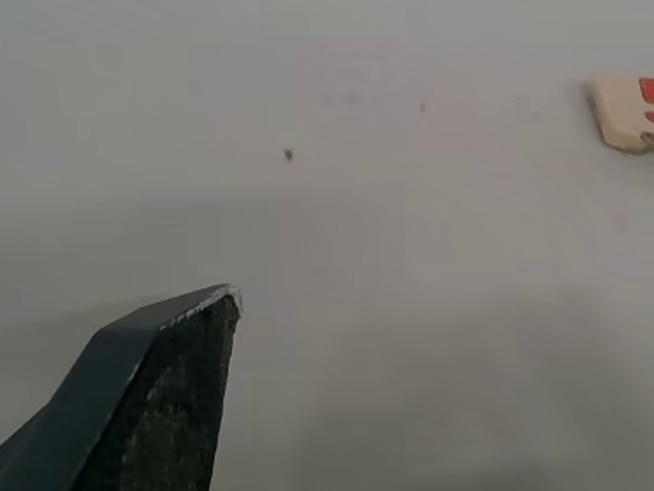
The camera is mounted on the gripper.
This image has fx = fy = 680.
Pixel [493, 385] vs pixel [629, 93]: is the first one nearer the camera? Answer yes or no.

yes

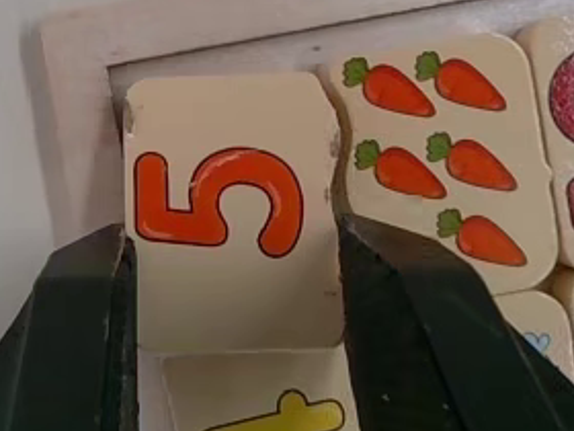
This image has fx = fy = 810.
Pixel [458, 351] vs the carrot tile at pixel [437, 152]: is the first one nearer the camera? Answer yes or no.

yes

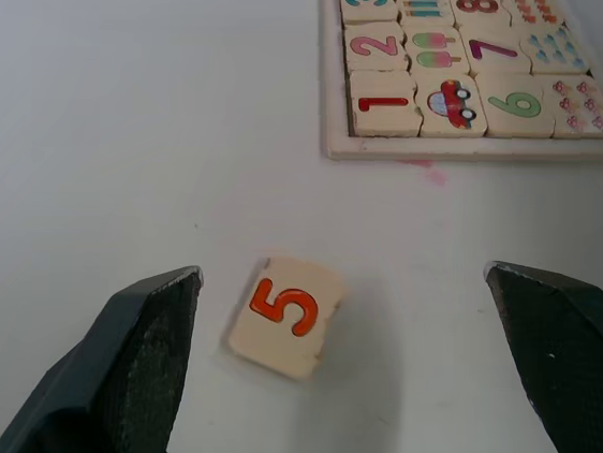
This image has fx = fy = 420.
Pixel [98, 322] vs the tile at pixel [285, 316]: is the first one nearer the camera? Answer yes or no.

yes

